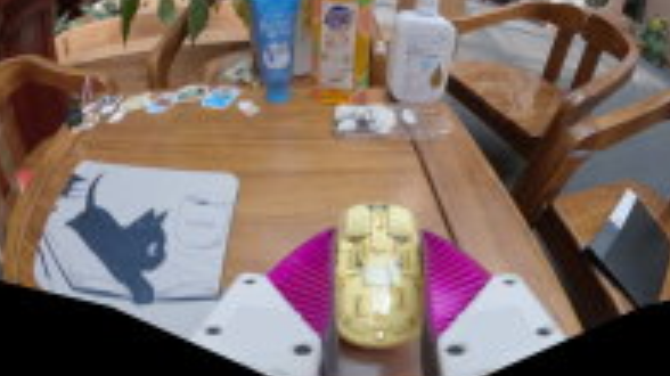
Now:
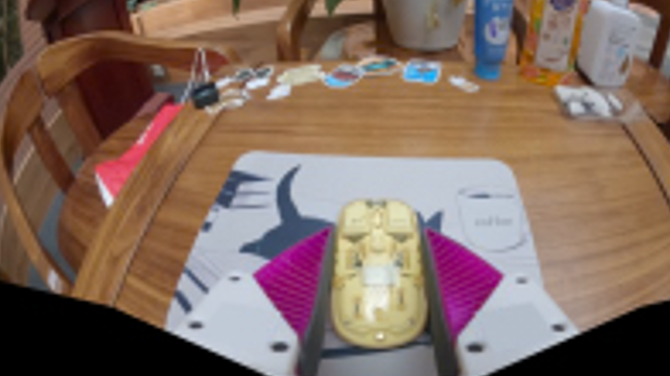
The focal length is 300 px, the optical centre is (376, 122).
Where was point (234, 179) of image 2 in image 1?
[72, 179]
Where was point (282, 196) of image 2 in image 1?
[91, 192]
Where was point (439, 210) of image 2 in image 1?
[165, 210]
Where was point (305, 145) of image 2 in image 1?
[114, 158]
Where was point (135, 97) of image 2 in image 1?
[55, 118]
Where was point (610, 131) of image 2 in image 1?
[385, 148]
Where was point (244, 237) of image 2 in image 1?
[69, 216]
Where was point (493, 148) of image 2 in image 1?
[236, 164]
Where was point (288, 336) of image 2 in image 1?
on the gripper
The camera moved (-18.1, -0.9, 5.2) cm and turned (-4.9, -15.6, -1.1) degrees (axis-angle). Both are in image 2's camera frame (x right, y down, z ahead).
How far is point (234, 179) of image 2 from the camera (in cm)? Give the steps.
In image 1: (72, 179)
Lens distortion: too large to triangulate
Depth by eye ≈ 25.5 cm
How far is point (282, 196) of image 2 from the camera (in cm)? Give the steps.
In image 1: (91, 192)
Lens distortion: too large to triangulate
Depth by eye ≈ 23.9 cm
